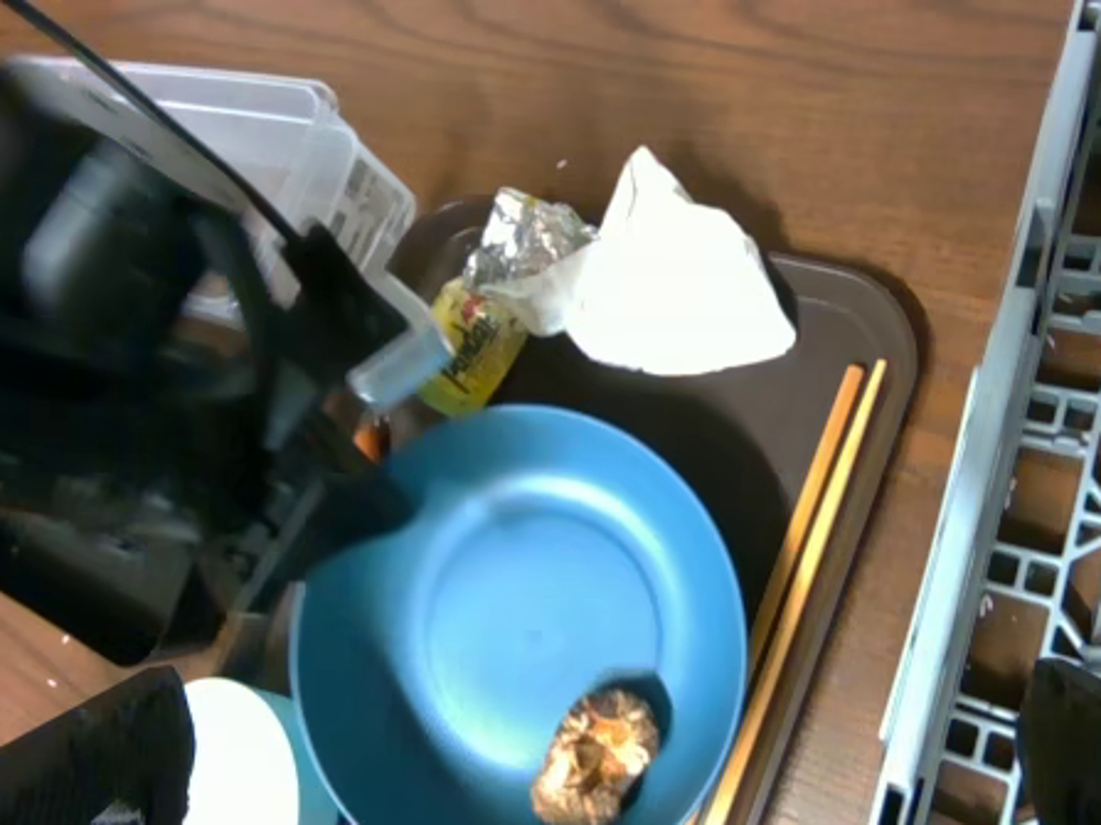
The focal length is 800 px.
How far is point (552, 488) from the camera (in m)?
0.388
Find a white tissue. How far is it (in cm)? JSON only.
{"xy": [678, 316], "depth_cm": 38.2}
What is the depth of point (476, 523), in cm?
40.0
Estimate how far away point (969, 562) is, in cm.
24.3
